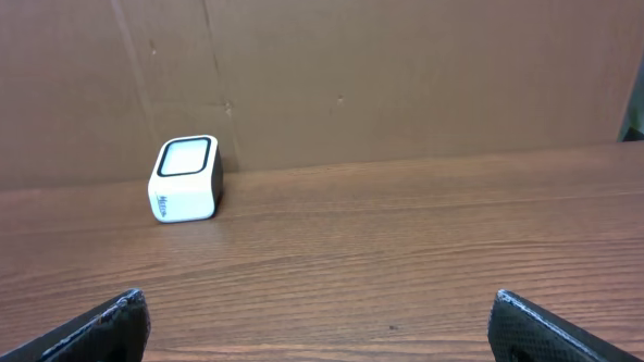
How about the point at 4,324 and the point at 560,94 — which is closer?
the point at 4,324

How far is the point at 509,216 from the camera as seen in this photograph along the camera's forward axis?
0.436m

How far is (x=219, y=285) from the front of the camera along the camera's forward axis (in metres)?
0.375

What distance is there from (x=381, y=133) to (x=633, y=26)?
39.7 centimetres

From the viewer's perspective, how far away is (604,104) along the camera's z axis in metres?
0.576

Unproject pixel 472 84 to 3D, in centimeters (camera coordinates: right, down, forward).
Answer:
(24.2, -15.6, 56.8)

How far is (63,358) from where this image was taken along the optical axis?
6.4cm

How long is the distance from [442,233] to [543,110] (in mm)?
330

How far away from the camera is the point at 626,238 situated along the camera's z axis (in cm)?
37.8

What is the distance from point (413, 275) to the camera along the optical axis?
0.361 metres

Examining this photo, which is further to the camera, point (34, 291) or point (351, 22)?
point (351, 22)

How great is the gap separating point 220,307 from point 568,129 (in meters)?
0.610

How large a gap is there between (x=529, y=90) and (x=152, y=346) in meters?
0.623

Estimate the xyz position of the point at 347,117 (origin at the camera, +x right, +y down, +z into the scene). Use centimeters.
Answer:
(4.3, -10.7, 59.9)

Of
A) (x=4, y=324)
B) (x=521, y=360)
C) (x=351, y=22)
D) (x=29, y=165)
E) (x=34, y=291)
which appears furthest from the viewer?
(x=29, y=165)

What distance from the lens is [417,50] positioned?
55.0 cm

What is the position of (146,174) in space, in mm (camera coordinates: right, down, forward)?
(-331, -12, 658)

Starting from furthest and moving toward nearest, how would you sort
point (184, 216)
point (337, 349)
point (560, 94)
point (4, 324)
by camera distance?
point (560, 94), point (184, 216), point (4, 324), point (337, 349)

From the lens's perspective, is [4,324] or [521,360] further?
[4,324]

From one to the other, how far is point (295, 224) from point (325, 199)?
74 millimetres

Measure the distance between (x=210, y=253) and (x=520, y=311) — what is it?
39.4 cm

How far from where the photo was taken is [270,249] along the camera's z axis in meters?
0.422

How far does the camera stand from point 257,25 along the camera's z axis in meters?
0.541
